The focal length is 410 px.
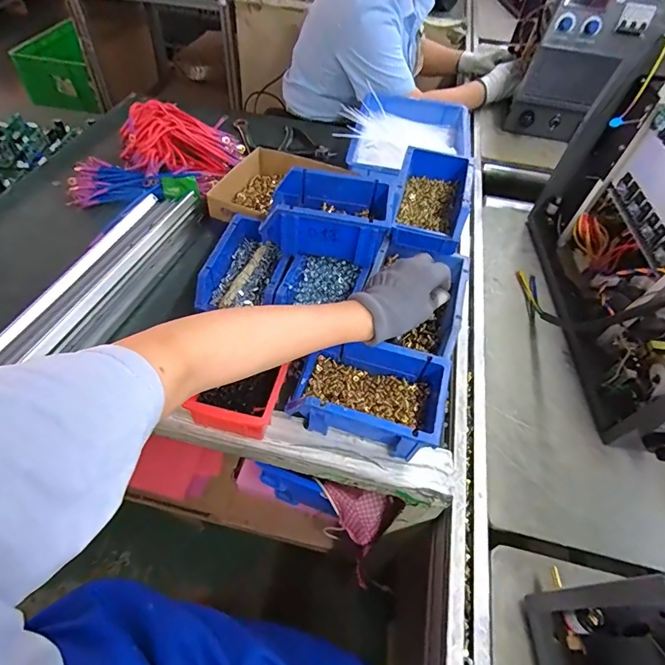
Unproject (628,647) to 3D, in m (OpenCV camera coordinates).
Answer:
(0.255, 0.272, 0.364)

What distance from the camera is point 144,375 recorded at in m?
0.28

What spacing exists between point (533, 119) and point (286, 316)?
0.90 m

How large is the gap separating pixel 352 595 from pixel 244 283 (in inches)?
32.29

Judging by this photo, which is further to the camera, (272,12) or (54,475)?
(272,12)

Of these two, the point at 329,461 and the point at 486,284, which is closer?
the point at 329,461

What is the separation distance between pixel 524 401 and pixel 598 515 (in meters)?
0.15

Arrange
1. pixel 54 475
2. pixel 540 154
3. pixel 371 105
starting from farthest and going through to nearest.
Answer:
pixel 540 154 > pixel 371 105 > pixel 54 475

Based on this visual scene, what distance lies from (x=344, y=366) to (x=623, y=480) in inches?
13.79

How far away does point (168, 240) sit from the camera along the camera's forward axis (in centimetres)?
61.4

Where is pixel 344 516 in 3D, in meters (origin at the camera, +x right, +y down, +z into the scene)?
(0.016, 0.264, 0.586)

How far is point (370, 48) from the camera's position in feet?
3.13

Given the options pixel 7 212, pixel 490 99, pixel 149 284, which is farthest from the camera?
pixel 490 99

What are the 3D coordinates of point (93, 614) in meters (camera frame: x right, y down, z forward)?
(-0.239, 0.280, 0.389)

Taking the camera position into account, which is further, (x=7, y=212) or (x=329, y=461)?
(x=7, y=212)

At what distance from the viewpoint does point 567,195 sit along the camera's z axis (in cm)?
74.0

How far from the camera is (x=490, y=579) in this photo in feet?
1.38

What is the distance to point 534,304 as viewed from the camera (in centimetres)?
67.9

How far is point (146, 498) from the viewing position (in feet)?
2.39

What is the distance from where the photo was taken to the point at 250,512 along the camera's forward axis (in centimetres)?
75.5

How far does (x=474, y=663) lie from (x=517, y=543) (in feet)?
0.40

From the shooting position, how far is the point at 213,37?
2.05m

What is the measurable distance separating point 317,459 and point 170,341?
0.711ft
